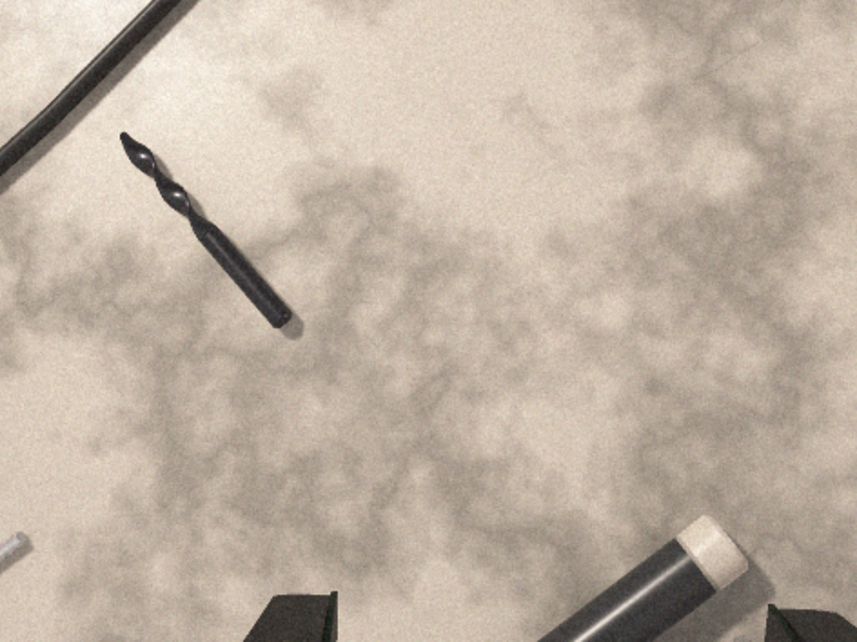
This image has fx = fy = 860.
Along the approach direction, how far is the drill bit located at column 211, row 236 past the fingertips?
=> 13.2 cm
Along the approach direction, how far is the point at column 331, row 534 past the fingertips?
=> 10.2 cm
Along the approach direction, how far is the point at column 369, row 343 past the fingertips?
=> 12.0 cm
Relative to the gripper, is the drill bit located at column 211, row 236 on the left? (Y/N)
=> Y
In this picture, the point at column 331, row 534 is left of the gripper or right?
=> Left
